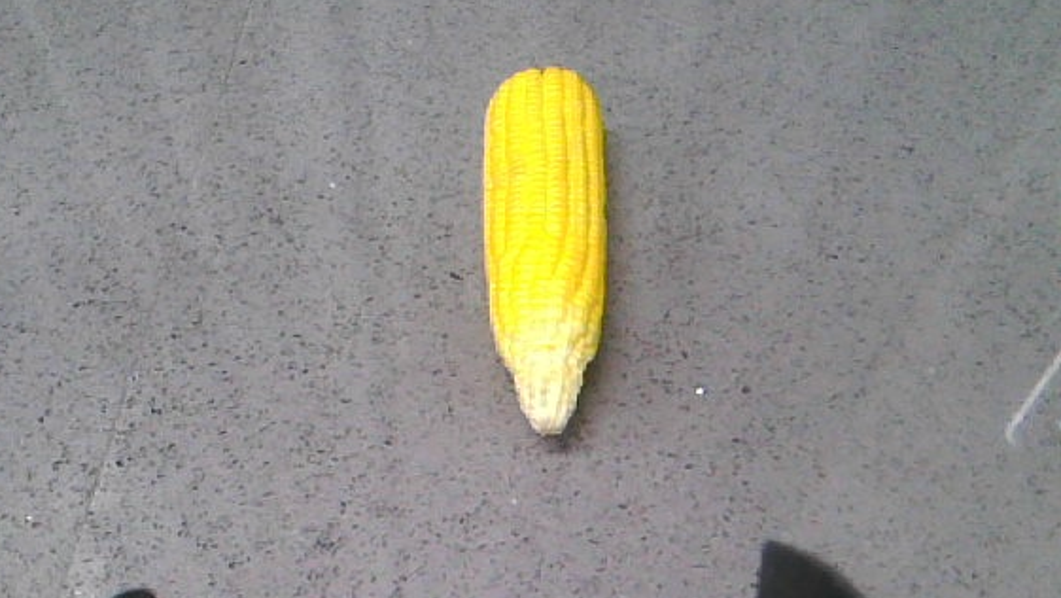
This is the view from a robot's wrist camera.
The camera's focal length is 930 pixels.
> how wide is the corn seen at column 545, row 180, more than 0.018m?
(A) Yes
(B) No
(A) Yes
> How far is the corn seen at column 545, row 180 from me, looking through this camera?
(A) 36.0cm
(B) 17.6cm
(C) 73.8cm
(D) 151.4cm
(A) 36.0cm
